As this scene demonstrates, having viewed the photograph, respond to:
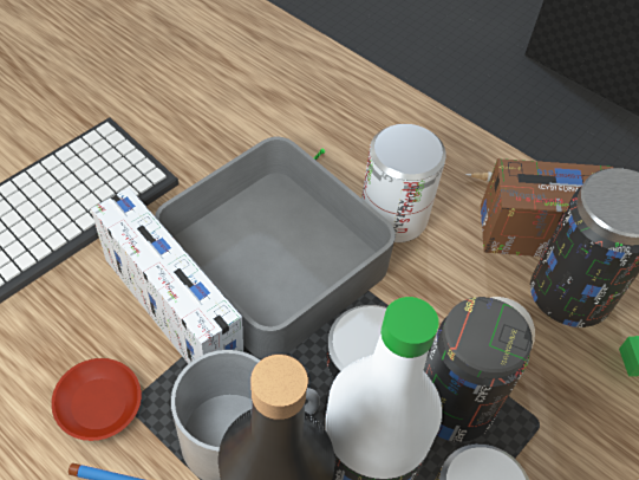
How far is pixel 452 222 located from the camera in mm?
866

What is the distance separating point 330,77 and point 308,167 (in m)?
0.198

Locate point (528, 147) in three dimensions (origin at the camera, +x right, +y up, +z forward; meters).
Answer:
(0.511, 0.227, 1.983)

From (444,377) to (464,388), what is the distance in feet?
0.060

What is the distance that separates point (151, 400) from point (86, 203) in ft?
0.785

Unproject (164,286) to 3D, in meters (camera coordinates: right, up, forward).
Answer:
(-0.138, -0.042, 0.690)

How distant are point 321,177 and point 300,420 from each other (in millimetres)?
429

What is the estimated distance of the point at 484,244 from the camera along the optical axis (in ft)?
2.763

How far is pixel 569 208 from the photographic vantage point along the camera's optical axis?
71.5 cm

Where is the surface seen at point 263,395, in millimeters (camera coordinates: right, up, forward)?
(-29, -81, 406)

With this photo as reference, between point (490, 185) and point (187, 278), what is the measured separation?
34.2cm

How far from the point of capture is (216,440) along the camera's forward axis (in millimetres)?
697

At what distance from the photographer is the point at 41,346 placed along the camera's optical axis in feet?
2.448

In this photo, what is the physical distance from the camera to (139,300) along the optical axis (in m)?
0.774

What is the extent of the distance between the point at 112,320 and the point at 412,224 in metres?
0.321

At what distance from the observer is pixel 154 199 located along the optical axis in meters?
0.855

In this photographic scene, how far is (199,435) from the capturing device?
2.291 feet

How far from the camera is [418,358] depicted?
449 millimetres
